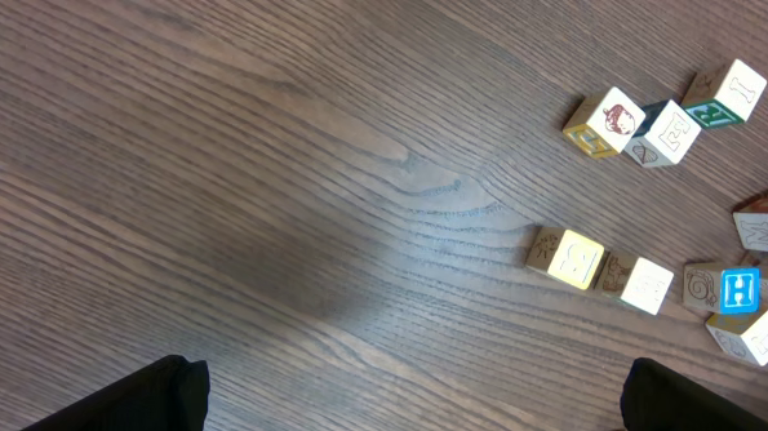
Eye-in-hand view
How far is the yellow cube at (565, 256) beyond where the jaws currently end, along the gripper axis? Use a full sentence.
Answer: In the pointing direction, the distance still to close between the jaws and the yellow cube at (565, 256) is 15.8 centimetres.
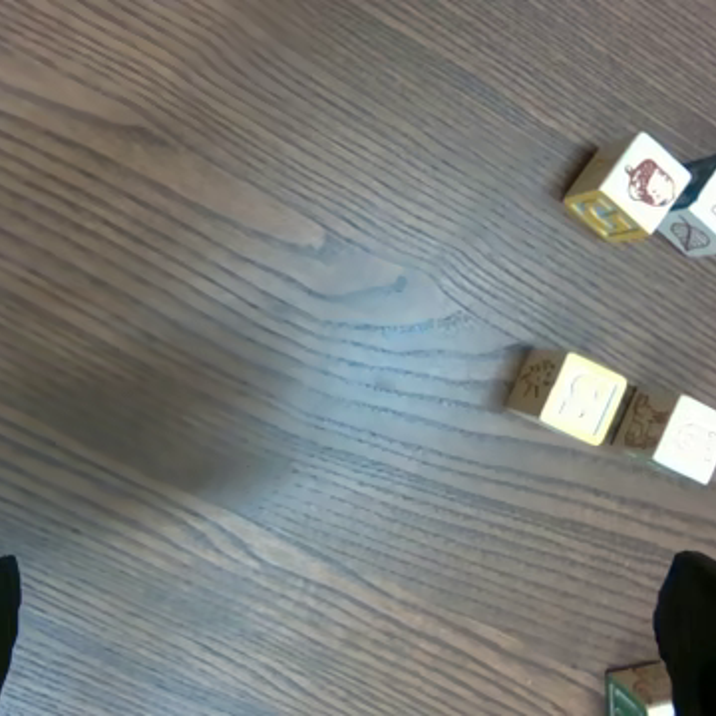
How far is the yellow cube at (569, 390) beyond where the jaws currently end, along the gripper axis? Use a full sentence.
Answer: In the pointing direction, the distance still to close between the jaws and the yellow cube at (569, 390) is 15.8 centimetres.
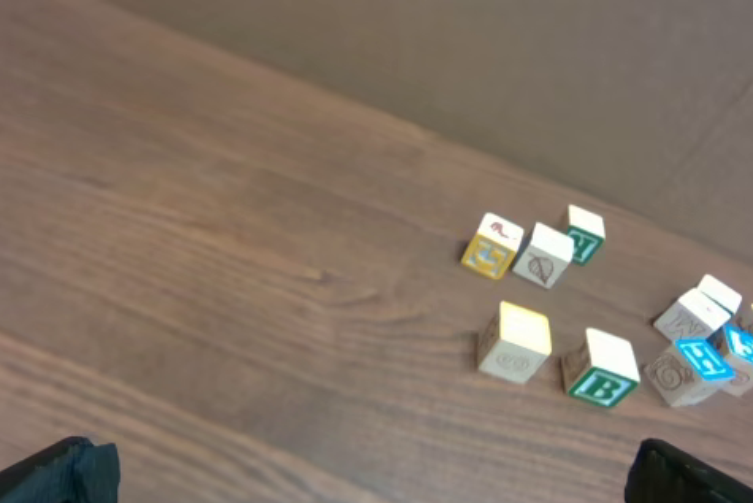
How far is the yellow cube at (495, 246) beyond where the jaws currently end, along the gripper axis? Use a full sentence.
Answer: In the pointing direction, the distance still to close between the jaws and the yellow cube at (495, 246) is 26.1 centimetres.
